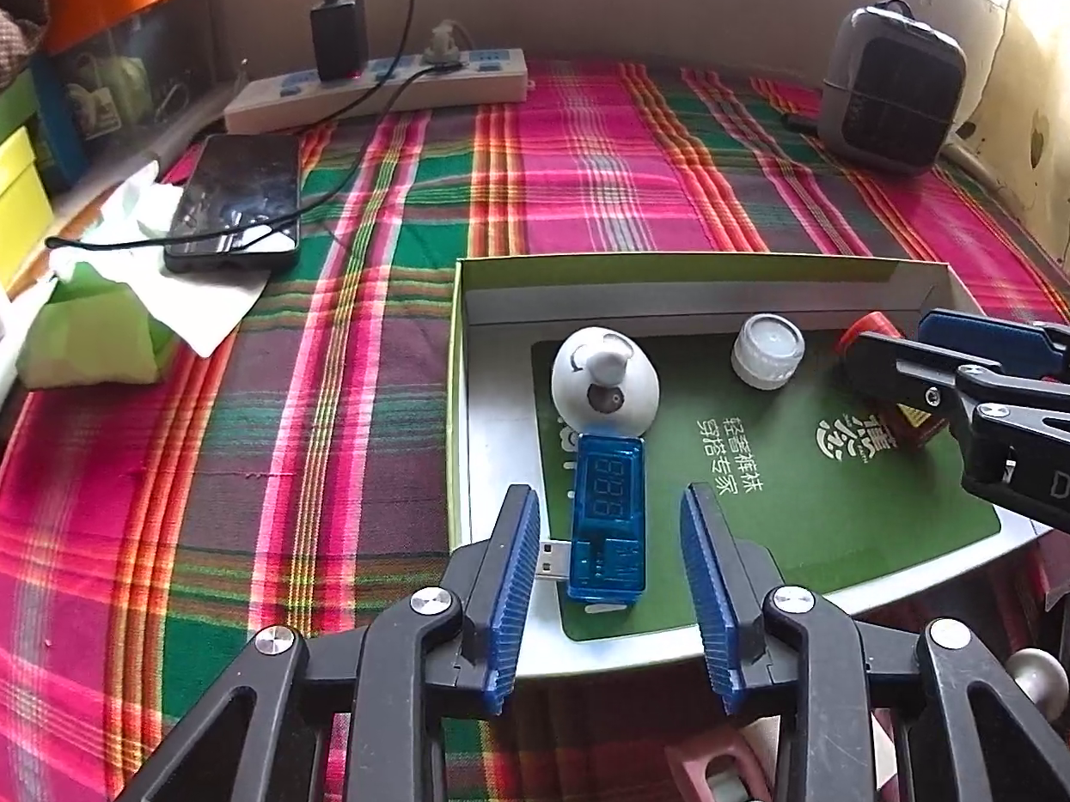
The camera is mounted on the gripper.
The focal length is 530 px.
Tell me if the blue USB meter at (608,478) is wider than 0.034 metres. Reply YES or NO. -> NO.
